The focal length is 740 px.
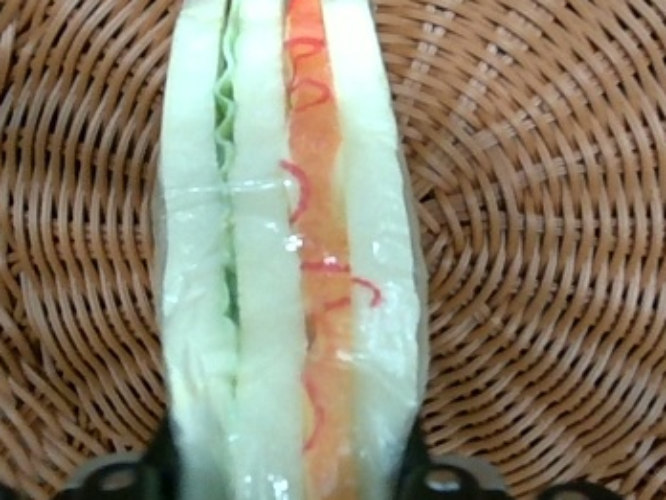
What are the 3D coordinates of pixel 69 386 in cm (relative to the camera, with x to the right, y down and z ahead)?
(-8.1, 4.1, 23.5)

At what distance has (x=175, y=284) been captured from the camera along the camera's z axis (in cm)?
14.2

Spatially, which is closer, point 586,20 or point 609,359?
point 586,20

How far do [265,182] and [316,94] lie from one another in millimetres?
22

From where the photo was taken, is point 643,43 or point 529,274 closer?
point 643,43

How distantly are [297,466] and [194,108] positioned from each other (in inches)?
2.94

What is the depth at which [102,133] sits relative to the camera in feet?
0.692

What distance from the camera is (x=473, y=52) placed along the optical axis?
19.6 centimetres

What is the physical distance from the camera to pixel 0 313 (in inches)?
8.87

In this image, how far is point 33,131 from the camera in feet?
0.693

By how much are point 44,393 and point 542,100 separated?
17.0cm

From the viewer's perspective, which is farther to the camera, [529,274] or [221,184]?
[529,274]

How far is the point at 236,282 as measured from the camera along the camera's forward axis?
140mm

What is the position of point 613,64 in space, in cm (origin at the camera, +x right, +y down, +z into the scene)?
(7.5, -4.9, 19.1)

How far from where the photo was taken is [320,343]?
13.6 centimetres

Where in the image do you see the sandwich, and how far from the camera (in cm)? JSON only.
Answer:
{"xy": [295, 326], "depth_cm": 13.7}

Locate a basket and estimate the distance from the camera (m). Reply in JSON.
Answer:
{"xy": [657, 154], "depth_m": 0.196}

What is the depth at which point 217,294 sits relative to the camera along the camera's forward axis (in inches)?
5.50
